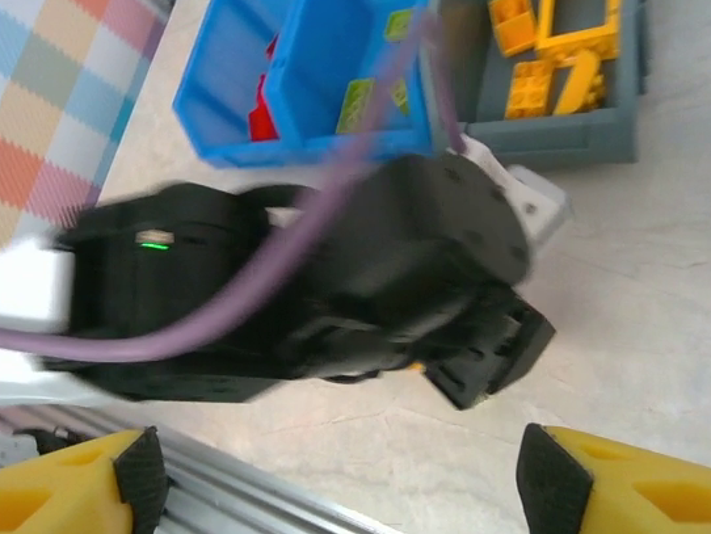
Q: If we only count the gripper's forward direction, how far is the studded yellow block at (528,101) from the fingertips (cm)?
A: 39.1 centimetres
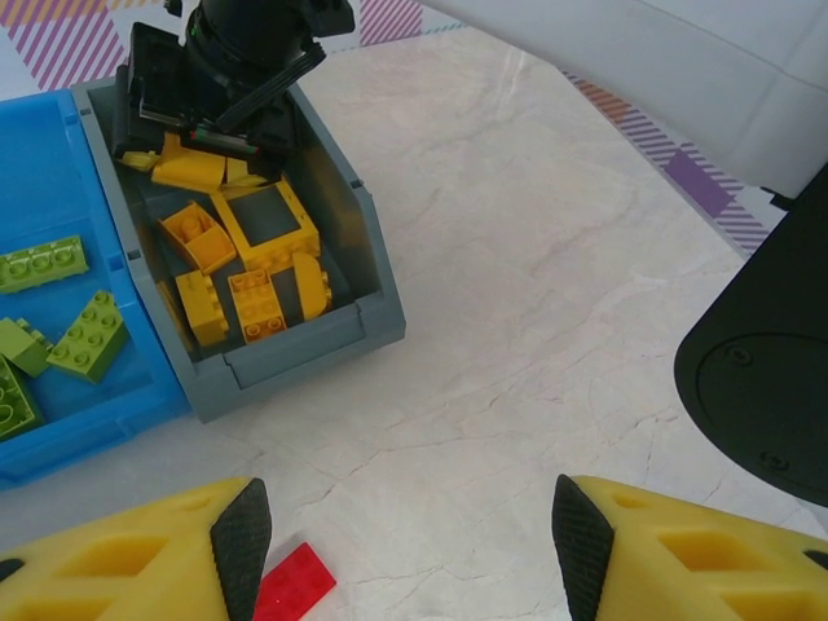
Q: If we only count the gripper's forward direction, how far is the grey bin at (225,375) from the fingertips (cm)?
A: 20.1 centimetres
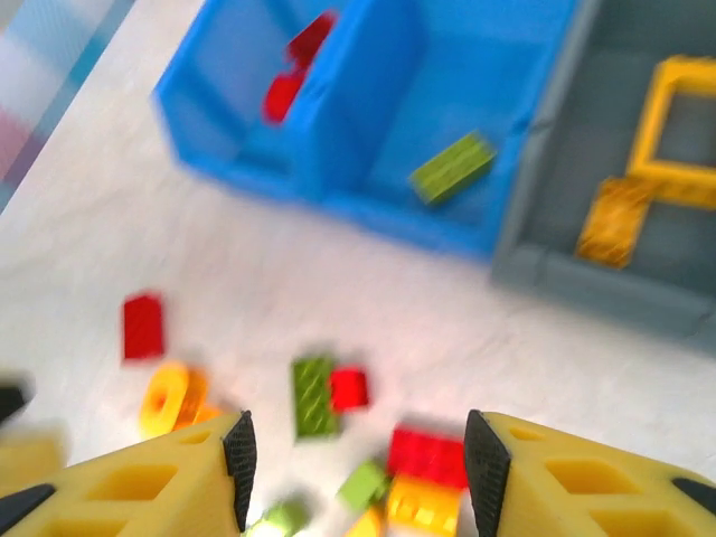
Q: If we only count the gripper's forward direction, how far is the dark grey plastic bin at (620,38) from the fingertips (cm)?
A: 33.1 centimetres
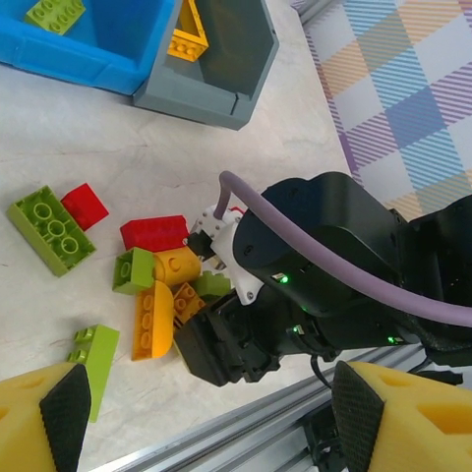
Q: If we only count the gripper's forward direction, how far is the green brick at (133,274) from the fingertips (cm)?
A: 20.0 centimetres
